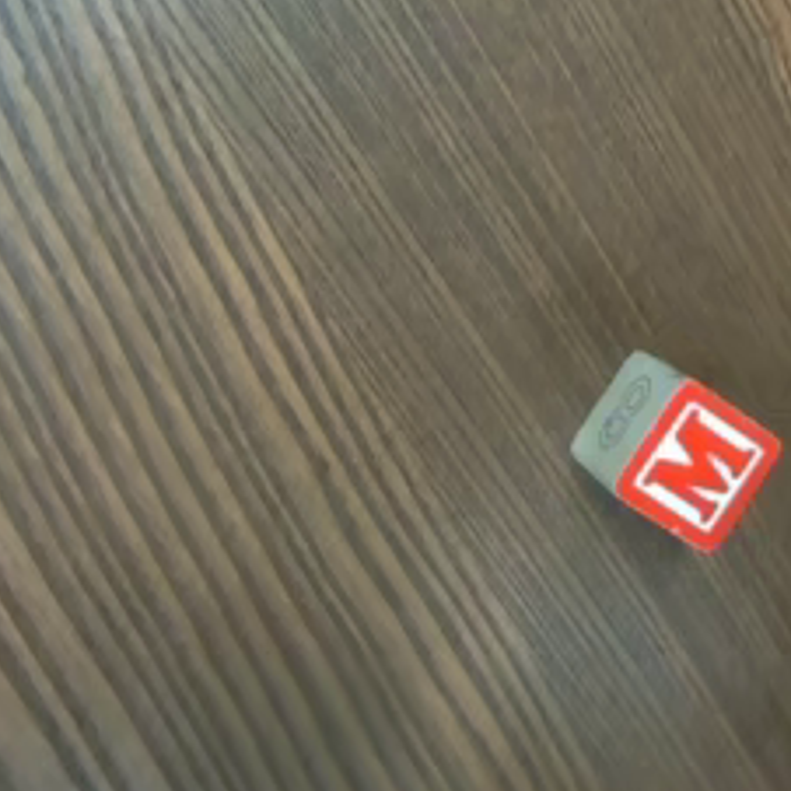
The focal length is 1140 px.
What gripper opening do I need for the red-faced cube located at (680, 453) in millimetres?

It measures about 41 mm.

